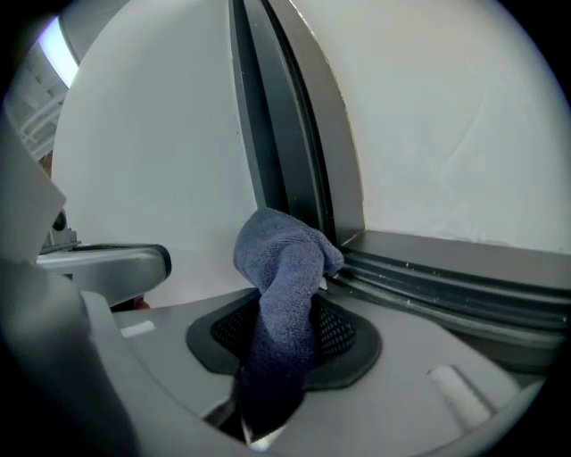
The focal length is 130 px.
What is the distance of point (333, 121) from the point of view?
0.354ft

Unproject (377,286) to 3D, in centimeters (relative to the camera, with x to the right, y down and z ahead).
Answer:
(6.4, 4.3, 7.9)

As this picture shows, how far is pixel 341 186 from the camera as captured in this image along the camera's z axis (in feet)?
0.39

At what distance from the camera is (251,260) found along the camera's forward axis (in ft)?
0.34

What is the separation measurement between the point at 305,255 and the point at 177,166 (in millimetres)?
174

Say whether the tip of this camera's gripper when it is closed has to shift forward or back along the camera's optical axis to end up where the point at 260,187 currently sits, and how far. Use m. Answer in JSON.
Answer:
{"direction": "forward", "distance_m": 0.033}

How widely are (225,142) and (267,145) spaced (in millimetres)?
66

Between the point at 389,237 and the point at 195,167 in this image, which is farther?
the point at 195,167

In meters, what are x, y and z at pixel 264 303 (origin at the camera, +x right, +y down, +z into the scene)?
(-0.014, 0.051, 0.081)

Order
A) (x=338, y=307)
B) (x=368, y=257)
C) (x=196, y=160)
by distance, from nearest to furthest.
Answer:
(x=338, y=307) < (x=368, y=257) < (x=196, y=160)

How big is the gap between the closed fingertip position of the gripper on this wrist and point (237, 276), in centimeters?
9.4

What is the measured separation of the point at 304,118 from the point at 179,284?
23.2 centimetres

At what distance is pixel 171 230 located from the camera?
135mm

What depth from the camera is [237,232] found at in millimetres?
170

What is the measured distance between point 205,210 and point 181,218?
0.03 m

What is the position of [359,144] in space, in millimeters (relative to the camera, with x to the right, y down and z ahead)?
(79, -87, 122)

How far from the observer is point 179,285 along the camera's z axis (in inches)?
5.64

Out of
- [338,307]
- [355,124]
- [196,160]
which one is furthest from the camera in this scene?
[196,160]

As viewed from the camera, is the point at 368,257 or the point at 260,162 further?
the point at 260,162

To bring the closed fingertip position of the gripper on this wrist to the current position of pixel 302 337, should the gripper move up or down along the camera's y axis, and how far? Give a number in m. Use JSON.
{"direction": "down", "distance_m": 0.022}

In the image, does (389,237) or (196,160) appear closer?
(389,237)

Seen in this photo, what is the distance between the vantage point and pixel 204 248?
15.5 centimetres

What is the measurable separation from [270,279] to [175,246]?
0.13 meters

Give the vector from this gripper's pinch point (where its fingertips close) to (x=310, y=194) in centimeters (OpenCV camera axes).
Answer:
(2.8, -7.9, 0.2)

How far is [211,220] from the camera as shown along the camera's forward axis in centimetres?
15.5

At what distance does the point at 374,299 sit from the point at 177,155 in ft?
0.78

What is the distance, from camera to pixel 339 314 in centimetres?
6.6
